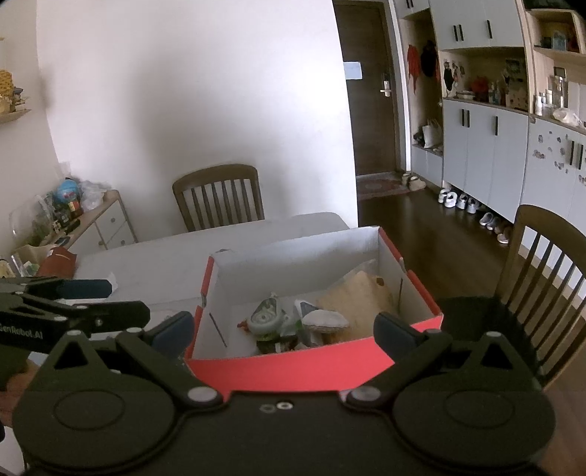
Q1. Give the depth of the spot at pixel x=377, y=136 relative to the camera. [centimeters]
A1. 295.2 cm.

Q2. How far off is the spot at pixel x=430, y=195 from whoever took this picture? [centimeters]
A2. 258.8 cm.

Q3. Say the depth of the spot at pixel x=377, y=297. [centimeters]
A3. 33.5 cm.

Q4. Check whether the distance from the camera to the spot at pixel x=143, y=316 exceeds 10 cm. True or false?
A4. True.

